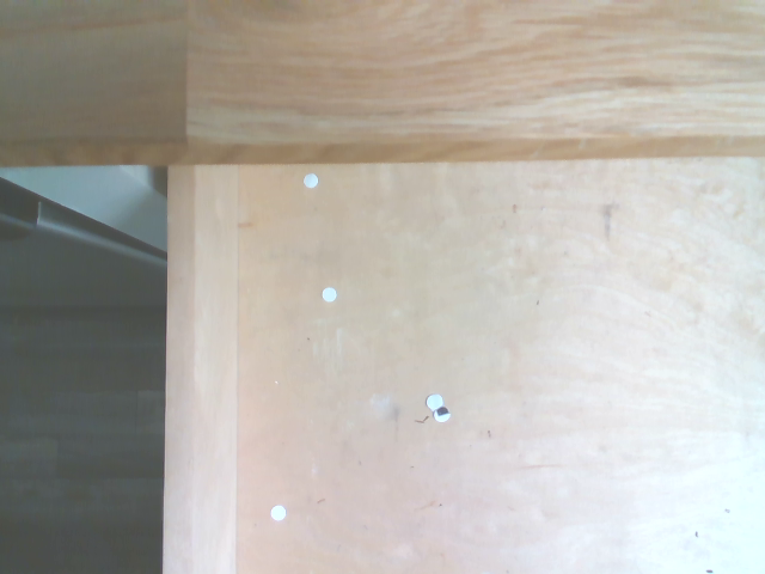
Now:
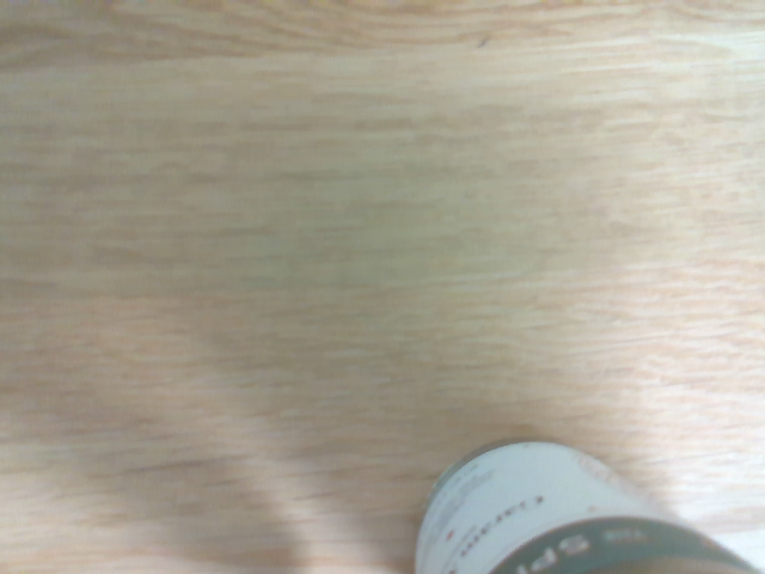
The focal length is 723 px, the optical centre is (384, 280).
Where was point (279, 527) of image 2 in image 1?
out of view
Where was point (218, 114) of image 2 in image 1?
out of view
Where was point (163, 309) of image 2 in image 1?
out of view
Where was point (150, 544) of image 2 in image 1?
out of view
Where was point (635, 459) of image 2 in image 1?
out of view
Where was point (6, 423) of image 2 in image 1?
out of view
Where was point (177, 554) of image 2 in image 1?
out of view
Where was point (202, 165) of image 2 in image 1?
out of view
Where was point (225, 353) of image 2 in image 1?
out of view
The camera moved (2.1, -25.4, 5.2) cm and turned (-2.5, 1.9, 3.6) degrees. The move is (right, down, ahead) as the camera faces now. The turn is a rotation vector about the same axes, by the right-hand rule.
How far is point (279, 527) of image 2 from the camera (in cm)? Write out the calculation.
Match in image 1: out of view, so can't triangulate
Estimated depth: about 15.2 cm
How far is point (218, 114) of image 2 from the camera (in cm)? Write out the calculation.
Match in image 1: out of view, so can't triangulate
Estimated depth: about 15.2 cm
